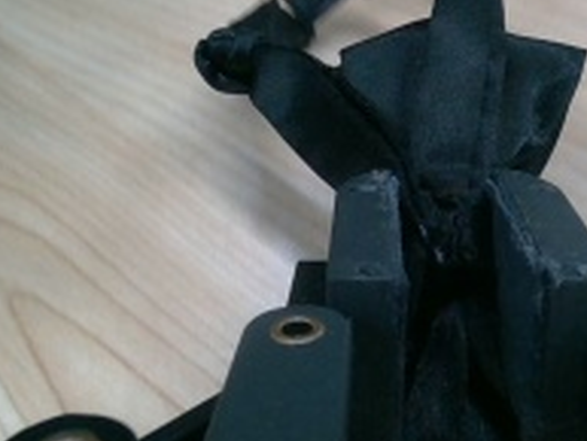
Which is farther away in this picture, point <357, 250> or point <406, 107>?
Point <406, 107> is deeper.
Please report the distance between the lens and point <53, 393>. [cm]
13.6 centimetres, roughly.
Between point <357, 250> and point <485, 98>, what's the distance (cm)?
About 4.2 centimetres, straight-line.
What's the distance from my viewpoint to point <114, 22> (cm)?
About 21.1 centimetres.
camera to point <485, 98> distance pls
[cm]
Its depth is about 10.6 centimetres.
